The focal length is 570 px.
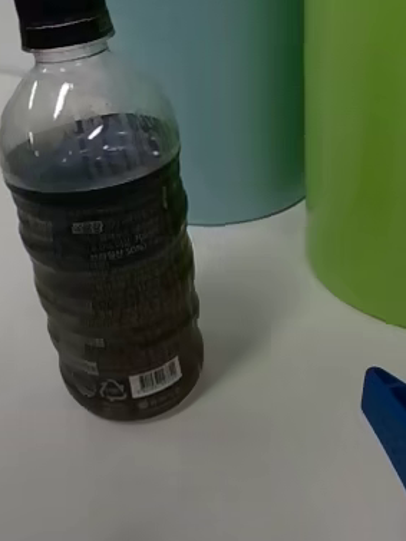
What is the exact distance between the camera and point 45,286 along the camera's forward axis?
21.6 cm

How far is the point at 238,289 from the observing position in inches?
13.03

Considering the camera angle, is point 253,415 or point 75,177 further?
point 253,415

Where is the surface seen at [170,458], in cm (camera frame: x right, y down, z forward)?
(-1.4, 7.8, 24.1)

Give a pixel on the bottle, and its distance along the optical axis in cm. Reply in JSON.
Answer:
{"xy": [101, 205], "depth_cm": 18.8}

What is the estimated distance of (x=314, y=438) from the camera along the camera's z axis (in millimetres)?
246

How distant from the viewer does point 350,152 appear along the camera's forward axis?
266 mm

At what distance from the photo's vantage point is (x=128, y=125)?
0.608 feet

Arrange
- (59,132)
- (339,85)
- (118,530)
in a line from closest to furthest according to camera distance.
(59,132)
(118,530)
(339,85)

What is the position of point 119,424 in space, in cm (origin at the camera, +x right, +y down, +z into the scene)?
(-3.8, 6.9, 25.6)

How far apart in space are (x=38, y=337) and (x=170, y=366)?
0.100 metres

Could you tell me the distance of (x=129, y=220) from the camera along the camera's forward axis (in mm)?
195

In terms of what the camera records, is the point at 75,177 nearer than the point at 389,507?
Yes

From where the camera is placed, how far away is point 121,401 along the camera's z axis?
243 mm

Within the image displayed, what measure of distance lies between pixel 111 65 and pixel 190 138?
0.168m

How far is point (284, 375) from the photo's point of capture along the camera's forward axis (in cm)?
27.5

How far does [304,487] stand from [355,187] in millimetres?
135

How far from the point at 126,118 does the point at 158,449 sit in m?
0.140
